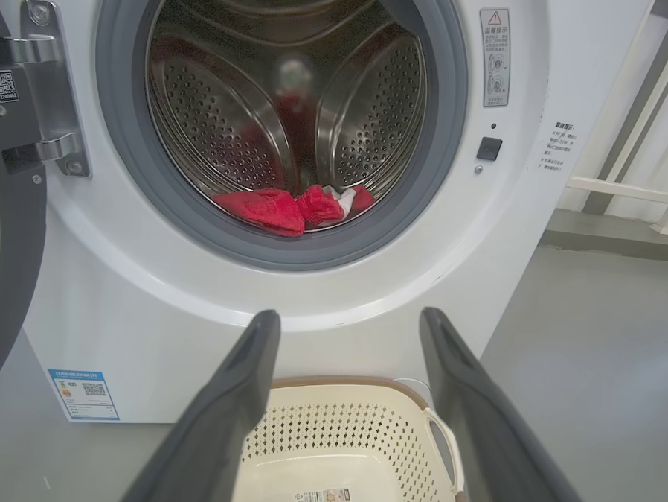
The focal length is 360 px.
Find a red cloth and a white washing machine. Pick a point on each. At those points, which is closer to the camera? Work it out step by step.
Red cloth: pixel (320, 207), depth ~ 45.1 cm
White washing machine: pixel (85, 114), depth ~ 30.0 cm
Depths: 30.0 < 45.1
Closer: white washing machine
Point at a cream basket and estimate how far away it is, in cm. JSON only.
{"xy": [339, 438], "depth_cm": 56.0}
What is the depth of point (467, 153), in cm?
35.5
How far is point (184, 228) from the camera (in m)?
0.386
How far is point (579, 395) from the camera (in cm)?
80.5
